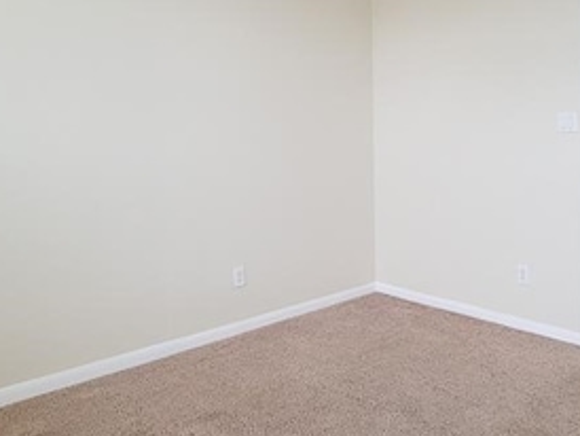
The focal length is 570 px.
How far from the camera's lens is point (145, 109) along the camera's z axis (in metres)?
3.10

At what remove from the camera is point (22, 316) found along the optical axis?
9.50ft

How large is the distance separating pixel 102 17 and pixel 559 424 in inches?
111

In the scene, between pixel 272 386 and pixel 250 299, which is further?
pixel 250 299

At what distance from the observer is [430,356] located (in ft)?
10.2

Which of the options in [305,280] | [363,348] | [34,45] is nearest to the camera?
[34,45]

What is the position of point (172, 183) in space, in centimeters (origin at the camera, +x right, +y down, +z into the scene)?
(-62, -22, 325)

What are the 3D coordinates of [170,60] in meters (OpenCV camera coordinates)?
(-0.63, -0.88, 3.14)

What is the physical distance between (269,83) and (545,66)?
1.67 meters

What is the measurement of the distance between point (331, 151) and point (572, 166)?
1.59 metres

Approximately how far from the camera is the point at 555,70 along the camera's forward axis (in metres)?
3.00

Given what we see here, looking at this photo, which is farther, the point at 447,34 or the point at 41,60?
the point at 447,34

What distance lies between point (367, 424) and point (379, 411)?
0.39 feet

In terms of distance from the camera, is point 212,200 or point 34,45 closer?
point 34,45

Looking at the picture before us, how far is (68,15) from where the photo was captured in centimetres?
281

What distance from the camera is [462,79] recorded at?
3491 millimetres

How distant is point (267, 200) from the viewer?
364cm

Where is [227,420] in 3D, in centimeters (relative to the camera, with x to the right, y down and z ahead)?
(-24, 83, 260)

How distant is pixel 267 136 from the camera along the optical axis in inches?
141

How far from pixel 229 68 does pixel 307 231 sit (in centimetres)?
119

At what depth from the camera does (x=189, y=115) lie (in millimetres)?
3255

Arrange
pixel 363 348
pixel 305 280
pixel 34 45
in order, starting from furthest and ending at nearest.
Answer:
pixel 305 280
pixel 363 348
pixel 34 45

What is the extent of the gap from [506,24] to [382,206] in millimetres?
1585
